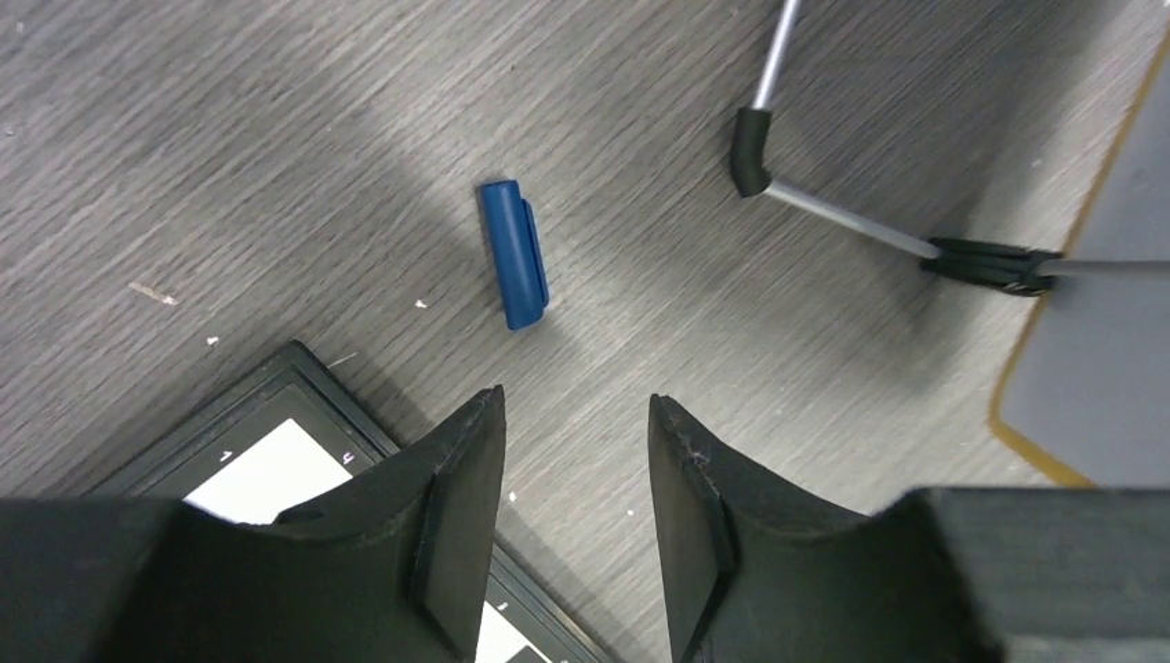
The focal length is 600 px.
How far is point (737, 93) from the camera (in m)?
0.187
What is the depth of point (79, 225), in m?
0.144
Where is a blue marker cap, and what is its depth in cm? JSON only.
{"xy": [522, 279], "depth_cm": 17.1}
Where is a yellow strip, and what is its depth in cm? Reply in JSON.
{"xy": [1050, 463], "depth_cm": 18.2}
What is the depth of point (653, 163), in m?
0.185
